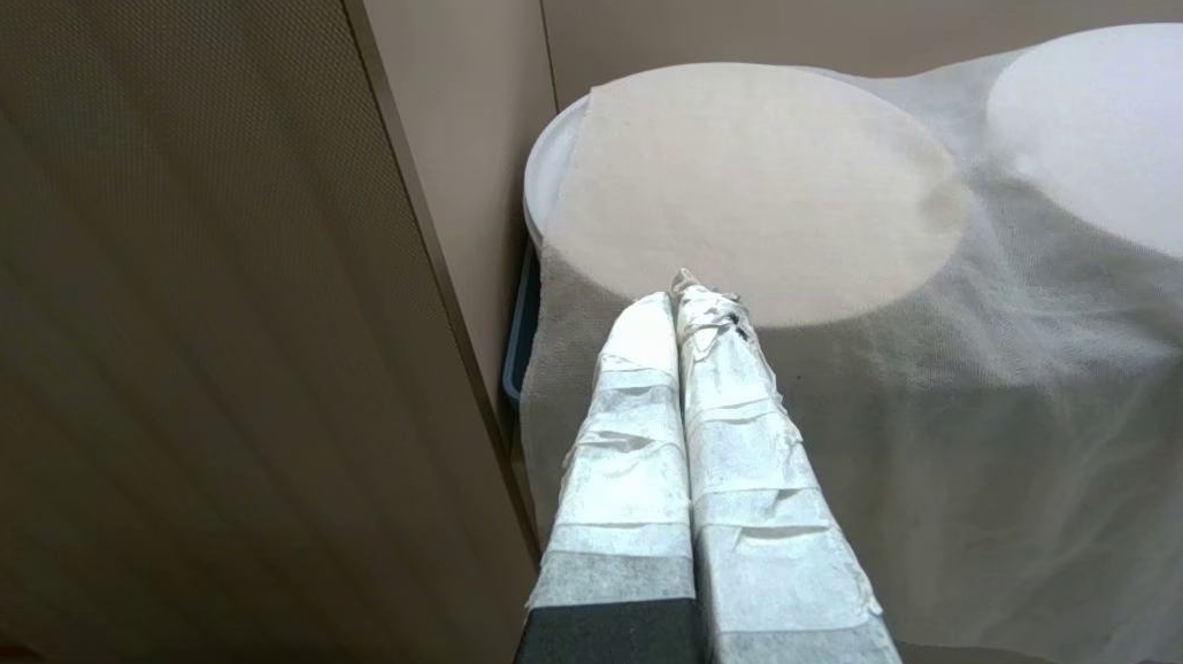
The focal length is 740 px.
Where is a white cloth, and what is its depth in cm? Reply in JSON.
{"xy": [1068, 418], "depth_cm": 35.3}
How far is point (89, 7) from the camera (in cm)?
20.9
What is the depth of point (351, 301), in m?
0.291
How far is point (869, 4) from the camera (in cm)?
55.3
